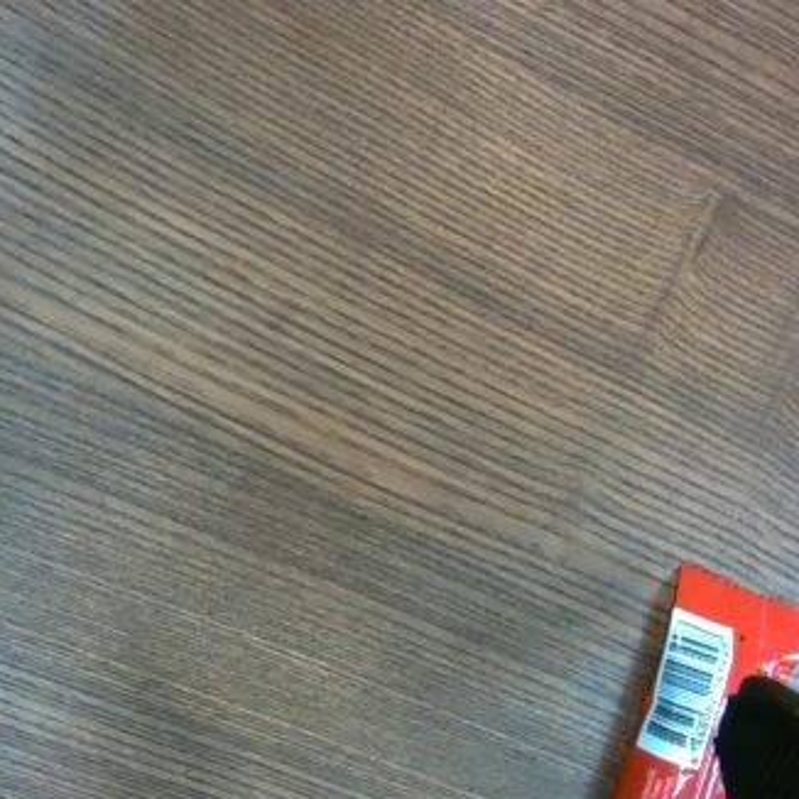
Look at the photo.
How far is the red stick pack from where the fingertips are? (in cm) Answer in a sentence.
From the end effector fingertips to the red stick pack it is 12.6 cm.
